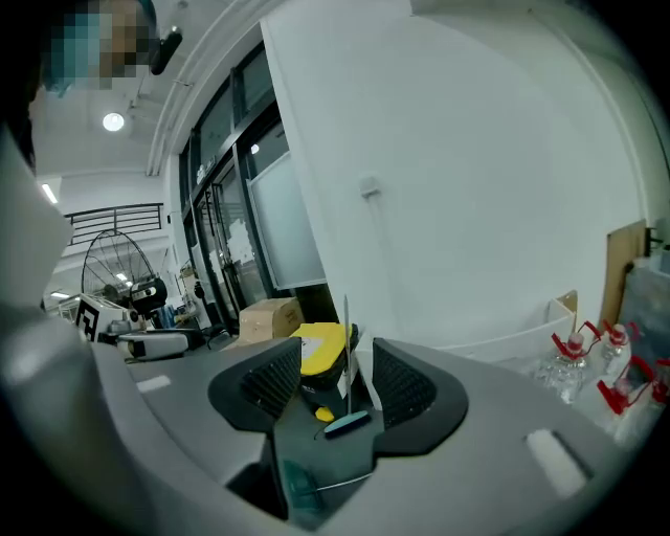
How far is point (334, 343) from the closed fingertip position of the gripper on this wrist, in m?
0.71

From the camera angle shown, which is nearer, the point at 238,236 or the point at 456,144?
the point at 456,144

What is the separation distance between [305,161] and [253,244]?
3.520 feet

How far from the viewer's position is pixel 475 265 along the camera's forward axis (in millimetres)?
561

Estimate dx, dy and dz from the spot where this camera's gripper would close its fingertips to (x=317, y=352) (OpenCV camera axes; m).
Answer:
(-0.076, 0.362, 0.564)

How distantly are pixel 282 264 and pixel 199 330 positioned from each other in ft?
8.09

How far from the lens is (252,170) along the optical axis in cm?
155.4

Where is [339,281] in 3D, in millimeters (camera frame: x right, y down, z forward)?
(23, 101, 869)

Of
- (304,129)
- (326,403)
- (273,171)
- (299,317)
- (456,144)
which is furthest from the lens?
(273,171)

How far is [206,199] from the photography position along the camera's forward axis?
1926mm

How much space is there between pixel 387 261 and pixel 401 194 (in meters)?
0.32

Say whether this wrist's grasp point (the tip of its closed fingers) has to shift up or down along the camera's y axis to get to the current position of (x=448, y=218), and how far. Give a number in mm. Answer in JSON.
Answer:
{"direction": "up", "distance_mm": 247}

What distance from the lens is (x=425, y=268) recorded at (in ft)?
2.20

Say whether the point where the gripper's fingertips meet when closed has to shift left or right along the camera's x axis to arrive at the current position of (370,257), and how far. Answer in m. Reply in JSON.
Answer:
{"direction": "right", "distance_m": 0.182}

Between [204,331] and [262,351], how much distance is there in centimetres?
361.5

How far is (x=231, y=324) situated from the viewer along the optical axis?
2.42m

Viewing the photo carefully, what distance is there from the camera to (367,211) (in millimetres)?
740

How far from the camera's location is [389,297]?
0.78 metres

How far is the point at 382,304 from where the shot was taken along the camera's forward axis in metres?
0.80

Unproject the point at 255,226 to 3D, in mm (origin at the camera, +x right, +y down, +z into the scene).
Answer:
(-854, -391, 1562)

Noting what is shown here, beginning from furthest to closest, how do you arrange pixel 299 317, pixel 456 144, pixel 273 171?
pixel 273 171 > pixel 299 317 > pixel 456 144

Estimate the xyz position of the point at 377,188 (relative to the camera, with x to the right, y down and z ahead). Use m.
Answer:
(0.198, -0.351, 0.691)

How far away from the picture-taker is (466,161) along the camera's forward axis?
48.9cm

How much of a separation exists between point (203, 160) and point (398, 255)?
355.2cm

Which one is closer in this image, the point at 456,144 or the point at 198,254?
the point at 456,144

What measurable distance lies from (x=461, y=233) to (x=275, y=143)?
178.4 cm

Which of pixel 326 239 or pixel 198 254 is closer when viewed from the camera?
pixel 326 239
